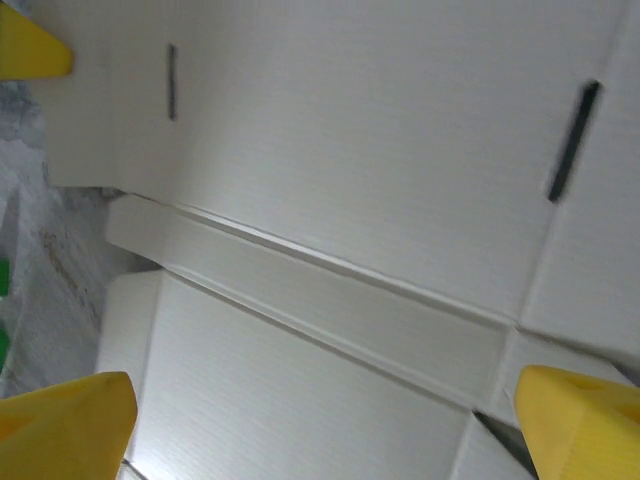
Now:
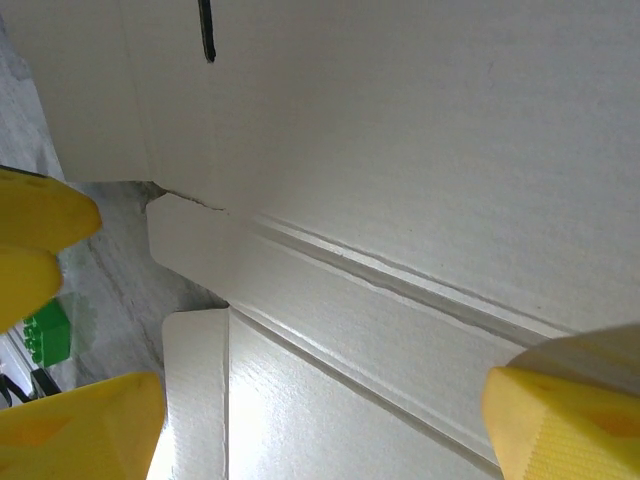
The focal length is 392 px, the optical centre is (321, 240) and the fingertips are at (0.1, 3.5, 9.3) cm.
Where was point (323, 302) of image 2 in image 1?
[231, 260]
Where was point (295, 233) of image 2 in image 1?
[217, 219]
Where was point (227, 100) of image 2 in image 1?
[180, 139]
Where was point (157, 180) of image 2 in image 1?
[121, 187]
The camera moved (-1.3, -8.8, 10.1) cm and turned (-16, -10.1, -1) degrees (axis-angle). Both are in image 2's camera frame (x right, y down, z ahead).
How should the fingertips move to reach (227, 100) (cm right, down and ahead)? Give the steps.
Match in image 1: (180, 139)
Lens distortion: small
Without the rotation = (180, 139) rotated by (16, 10.1, 1) degrees = (245, 16)
Disparity in y = 16 − 100 = -84 px
Pixels from centre = 16 − 240 = -224 px
Depth = (focal length × move down − pixels from centre × move ahead) ÷ disparity = (392 × (-8.8) − (-224) × 10.1) ÷ (-84) = (-3449.6 − (-2262.4)) ÷ (-84) = -1187.2 ÷ (-84) = 14.1 cm
Right of the camera = (x − centre x) × depth ÷ focal length = (227 − 321) × 14.1 ÷ 392 = -3.4 cm
Down from the camera = (y − centre y) × depth ÷ focal length = (100 − 240) × 14.1 ÷ 392 = -5.0 cm
From the fingertips = (right, down, depth) − fingertips = (-3.4, -5.0, 14.1) − (0.1, 3.5, 9.3) = (-3.5, -8.5, 4.8) cm
If I closed now, would that point be between the fingertips? no
